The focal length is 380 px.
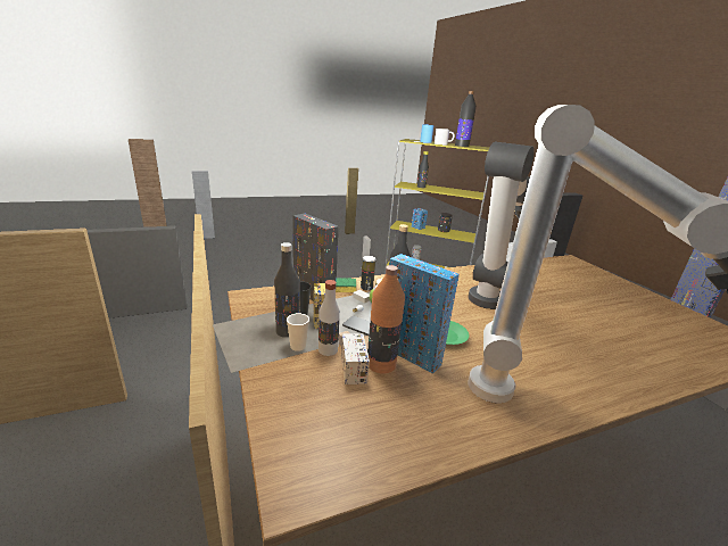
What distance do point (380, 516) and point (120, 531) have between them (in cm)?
89.3

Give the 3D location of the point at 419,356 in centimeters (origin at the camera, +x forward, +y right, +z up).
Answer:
(110.6, 16.1, -24.4)

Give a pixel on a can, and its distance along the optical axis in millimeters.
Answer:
[367,273], 1500 millimeters

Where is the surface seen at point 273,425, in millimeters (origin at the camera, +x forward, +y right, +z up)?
(882, -211, -356)

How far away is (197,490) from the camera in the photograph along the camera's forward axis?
143.0 cm

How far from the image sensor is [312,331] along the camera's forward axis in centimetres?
124.4

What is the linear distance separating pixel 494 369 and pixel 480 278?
0.54 metres

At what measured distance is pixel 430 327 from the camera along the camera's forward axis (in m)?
1.05

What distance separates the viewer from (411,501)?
1.45m

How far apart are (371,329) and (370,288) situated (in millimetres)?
494

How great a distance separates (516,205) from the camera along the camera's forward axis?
5.315 ft

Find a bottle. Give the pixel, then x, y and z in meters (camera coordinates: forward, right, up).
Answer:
[386, 322], at (1.007, 0.059, -0.132)

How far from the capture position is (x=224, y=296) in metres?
2.78

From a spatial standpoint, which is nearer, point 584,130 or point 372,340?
point 584,130

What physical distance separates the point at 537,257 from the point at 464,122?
1.70 metres

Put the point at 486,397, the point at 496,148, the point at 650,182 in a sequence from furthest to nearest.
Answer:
the point at 496,148 → the point at 486,397 → the point at 650,182

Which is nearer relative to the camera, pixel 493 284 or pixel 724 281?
pixel 724 281

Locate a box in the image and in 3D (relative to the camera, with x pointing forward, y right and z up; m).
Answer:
(424,311), at (1.045, 0.168, -0.105)

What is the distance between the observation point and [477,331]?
1.31 metres

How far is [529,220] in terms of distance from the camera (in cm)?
82.7
